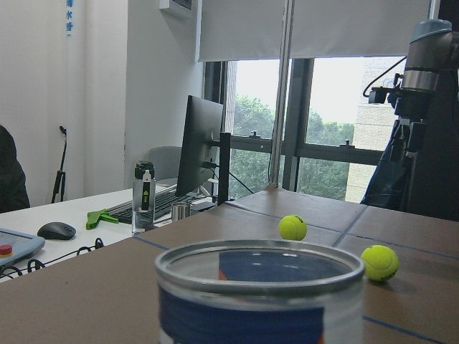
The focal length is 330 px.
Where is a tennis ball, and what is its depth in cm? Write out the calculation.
Position in the image: (380, 258)
Edge pixels: (376, 245), (385, 280)
Span in pixels = √((385 - 376)² + (280 - 245)²) = 36 px
Actual span ≈ 6.6 cm
Distance = focal length · actual span / span in pixels = 330 · 6.6 / 36 = 60.5 cm
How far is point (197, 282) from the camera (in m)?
0.19
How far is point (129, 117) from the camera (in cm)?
233.8
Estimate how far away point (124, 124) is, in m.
2.30
